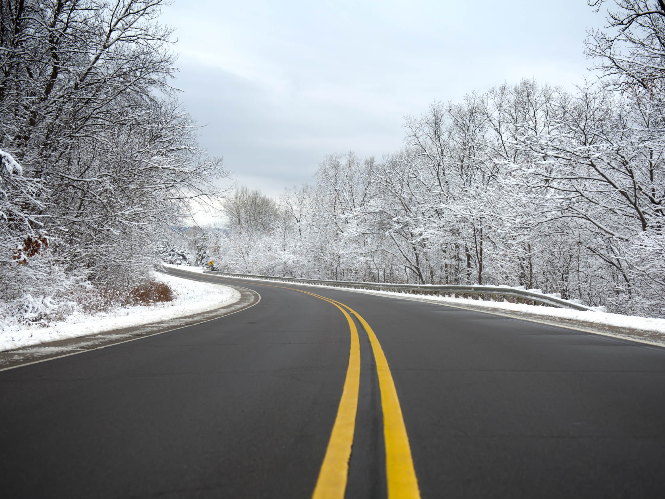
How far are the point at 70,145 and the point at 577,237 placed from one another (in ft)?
57.9

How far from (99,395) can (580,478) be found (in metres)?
3.79

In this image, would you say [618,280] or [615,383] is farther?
[618,280]

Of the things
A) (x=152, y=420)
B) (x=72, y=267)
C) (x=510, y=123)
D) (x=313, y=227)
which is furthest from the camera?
(x=313, y=227)

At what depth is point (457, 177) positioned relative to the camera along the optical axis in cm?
2625

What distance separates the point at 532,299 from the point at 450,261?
13.8 m

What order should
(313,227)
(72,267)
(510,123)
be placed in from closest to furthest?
(72,267), (510,123), (313,227)

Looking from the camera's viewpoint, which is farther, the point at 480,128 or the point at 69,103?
the point at 480,128

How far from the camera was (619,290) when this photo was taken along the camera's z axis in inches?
658

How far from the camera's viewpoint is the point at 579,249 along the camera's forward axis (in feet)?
59.1

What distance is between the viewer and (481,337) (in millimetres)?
6743

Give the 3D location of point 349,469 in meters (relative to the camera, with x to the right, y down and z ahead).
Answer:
(0.10, 1.17, 2.13)

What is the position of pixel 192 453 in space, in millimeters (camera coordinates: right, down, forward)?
(-832, 1219, 2430)

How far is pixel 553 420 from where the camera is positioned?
2.85 meters

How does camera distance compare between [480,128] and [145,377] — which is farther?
[480,128]

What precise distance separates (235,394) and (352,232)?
27597mm

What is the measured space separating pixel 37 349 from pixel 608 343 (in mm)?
8612

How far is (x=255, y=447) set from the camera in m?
2.49

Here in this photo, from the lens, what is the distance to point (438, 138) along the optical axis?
90.7 ft

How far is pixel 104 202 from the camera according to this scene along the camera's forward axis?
1231 centimetres

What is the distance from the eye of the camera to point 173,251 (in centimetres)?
8064

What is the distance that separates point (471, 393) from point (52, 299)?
11.3 m

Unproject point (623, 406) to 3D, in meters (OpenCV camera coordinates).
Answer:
(2.30, 1.24, 3.10)
